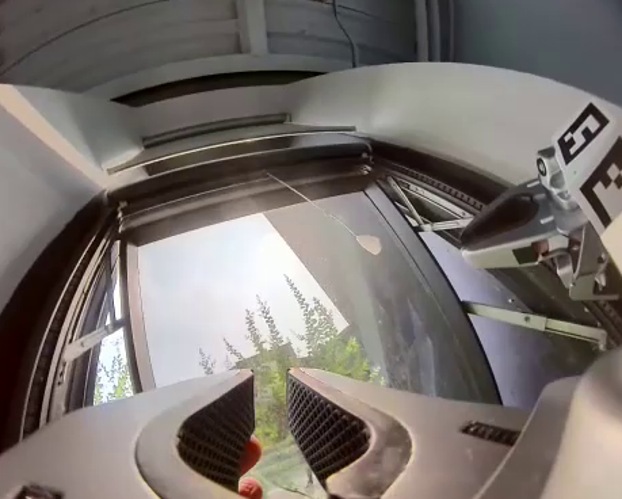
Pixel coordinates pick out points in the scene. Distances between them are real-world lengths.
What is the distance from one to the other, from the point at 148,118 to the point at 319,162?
2.792 feet

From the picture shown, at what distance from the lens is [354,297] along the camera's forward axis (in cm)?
42.9

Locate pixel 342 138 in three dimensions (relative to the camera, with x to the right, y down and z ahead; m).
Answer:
(0.096, -0.320, 0.568)

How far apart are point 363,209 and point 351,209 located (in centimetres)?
4.0

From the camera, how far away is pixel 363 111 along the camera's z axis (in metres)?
0.599

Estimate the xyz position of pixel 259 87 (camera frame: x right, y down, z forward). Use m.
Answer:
(-0.225, -0.820, 0.871)

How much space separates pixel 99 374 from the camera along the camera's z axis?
0.158 meters

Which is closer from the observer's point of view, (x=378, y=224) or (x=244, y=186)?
(x=244, y=186)

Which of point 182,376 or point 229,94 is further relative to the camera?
point 229,94

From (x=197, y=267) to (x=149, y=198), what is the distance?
182mm

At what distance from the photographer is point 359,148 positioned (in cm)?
56.8

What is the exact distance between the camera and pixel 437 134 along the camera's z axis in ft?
1.426

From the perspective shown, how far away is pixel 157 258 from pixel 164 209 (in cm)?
10.6

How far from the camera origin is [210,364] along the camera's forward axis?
28.1 centimetres

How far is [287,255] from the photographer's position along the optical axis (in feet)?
1.432

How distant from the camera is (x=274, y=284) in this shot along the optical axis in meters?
0.393

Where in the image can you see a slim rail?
(252, 133)

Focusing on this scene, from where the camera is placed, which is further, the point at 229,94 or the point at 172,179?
the point at 229,94

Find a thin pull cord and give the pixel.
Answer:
(369, 244)
